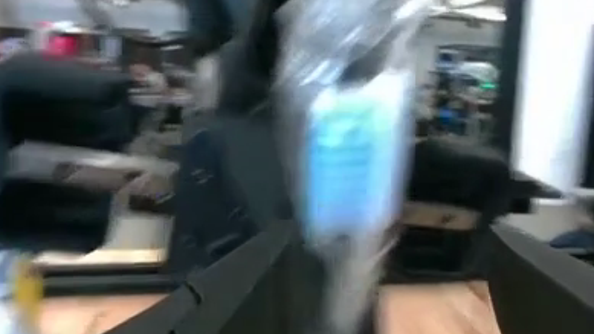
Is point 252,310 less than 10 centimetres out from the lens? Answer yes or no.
yes
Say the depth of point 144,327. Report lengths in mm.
around 65 millimetres
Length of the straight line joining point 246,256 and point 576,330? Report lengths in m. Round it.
around 0.05 metres
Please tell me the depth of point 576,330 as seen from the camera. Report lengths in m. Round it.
around 0.07 metres
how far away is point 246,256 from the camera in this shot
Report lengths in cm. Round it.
around 9 centimetres
